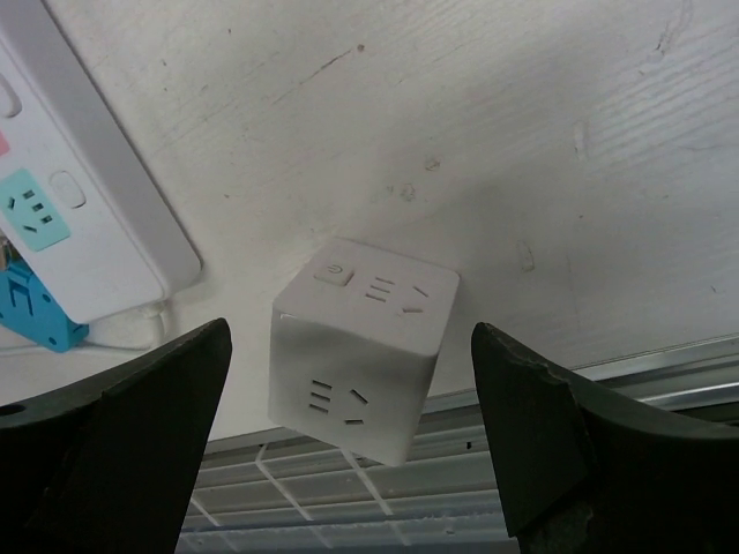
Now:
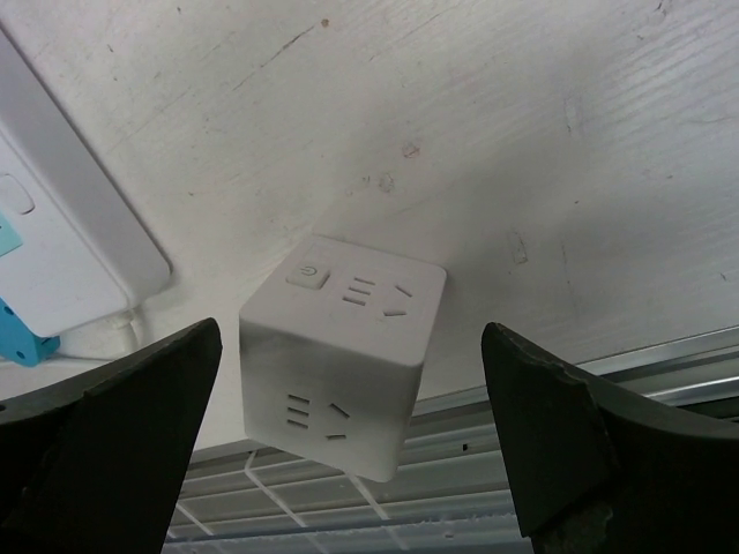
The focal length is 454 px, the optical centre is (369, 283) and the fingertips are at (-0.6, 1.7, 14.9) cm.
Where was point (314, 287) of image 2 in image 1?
[340, 284]
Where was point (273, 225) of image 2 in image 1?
[300, 227]
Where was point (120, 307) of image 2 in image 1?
[155, 297]
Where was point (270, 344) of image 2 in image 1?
[299, 334]
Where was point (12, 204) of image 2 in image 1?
[65, 199]
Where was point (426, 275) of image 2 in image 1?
[441, 278]
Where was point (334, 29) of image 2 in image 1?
[368, 54]
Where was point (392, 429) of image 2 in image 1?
[406, 415]
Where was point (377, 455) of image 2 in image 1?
[391, 440]
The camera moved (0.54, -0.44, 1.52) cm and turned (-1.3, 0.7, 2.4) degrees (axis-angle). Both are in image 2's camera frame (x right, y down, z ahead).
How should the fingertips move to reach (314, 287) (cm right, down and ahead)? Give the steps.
Same point in image 1: (340, 284)
Lens distortion: small
Without the rotation = (340, 284) rotated by (1.3, -0.7, -2.4) degrees = (334, 275)
Disparity in x = 334 − 314 = 20 px
Pixels from centre = 334 − 369 = -35 px
Depth = (focal length × move right − pixels from centre × move ahead) / disparity = (454 × 0.54 − (-35) × 1.52) / 20 = (245.16 − (-53.2)) / 20 = 298.36 / 20 = 14.9 cm
Right of the camera = (x − centre x) × depth / focal length = (314 − 369) × 14.9 / 454 = -1.8 cm
Down from the camera = (y − centre y) × depth / focal length = (287 − 283) × 14.9 / 454 = 0.1 cm
From the fingertips = (right, down, depth) − fingertips = (-1.8, 0.1, 14.9) − (-0.6, 1.7, 14.9) = (-1.2, -1.6, 0.0) cm
Would the fingertips close on that exact spot? maybe
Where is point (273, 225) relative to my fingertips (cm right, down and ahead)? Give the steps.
Same point in image 1: (300, 227)
Lens distortion: small
Without the rotation = (300, 227) rotated by (1.3, -0.7, -2.4) degrees = (292, 219)
Disparity in x = 292 − 273 = 19 px
Pixels from centre = 292 − 369 = -77 px
Depth = (focal length × move right − pixels from centre × move ahead) / disparity = (454 × 0.54 − (-77) × 1.52) / 19 = (245.16 − (-117.04)) / 19 = 362.2 / 19 = 19.1 cm
Right of the camera = (x − centre x) × depth / focal length = (273 − 369) × 19.1 / 454 = -4.0 cm
Down from the camera = (y − centre y) × depth / focal length = (225 − 283) × 19.1 / 454 = -2.4 cm
From the fingertips = (right, down, depth) − fingertips = (-4.0, -2.4, 19.1) − (-0.6, 1.7, 14.9) = (-3.4, -4.1, 4.2) cm
Would the fingertips close on that exact spot? no
